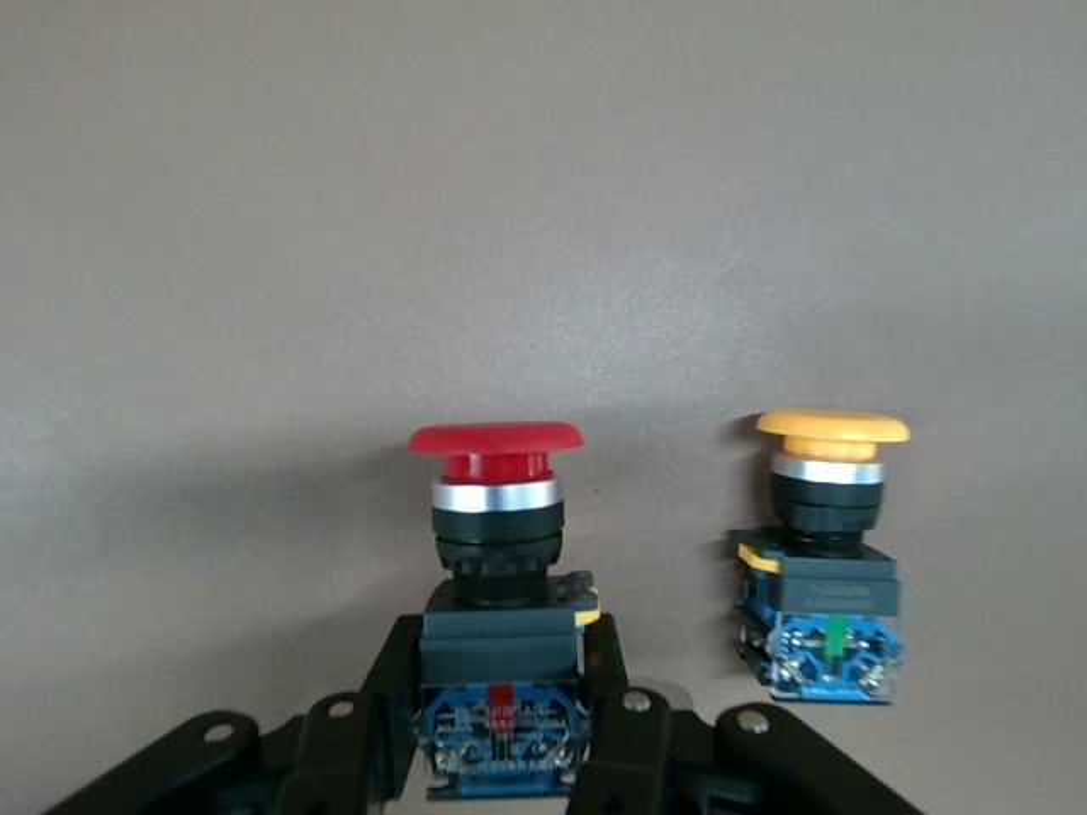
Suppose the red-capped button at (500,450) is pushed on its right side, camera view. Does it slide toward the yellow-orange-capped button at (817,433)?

No.

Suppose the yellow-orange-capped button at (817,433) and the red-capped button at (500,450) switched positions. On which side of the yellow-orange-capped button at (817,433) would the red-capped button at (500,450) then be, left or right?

Right.

